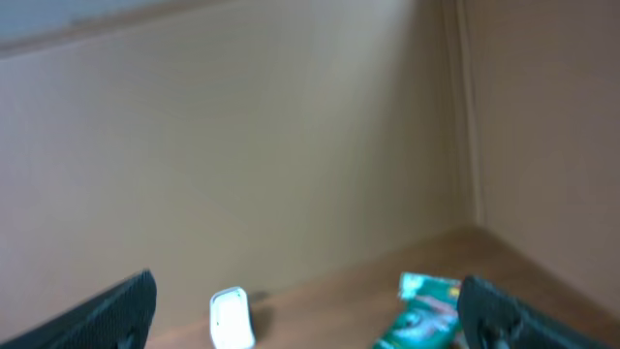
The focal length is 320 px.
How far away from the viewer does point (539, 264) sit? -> about 73.7 centimeters
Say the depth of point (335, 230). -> about 86.9 centimeters
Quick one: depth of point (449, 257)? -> about 84.6 centimeters
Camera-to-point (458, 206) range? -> about 91.3 centimeters
